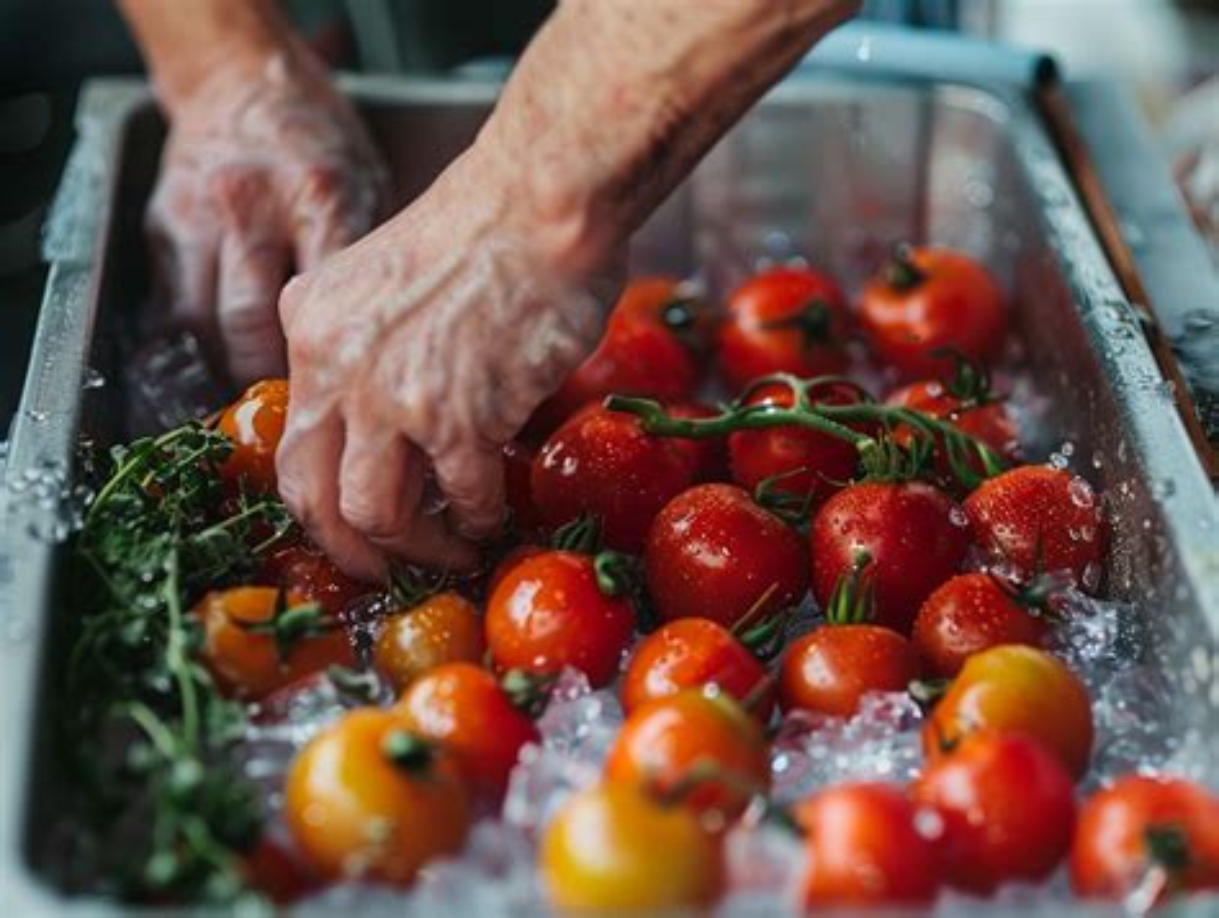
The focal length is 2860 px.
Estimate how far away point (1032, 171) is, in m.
0.950
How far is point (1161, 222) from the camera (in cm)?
94.3
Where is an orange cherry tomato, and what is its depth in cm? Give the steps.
Position in the image: (374, 801)
Endpoints: (289, 777), (469, 824)
Span in pixels = √((469 − 289)² + (824 − 777)²) = 186 px
True span ≈ 4.3 cm
Distance = focal length × true span ÷ span in pixels = 2860 × 4.3 ÷ 186 = 66.1 cm
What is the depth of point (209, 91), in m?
0.960
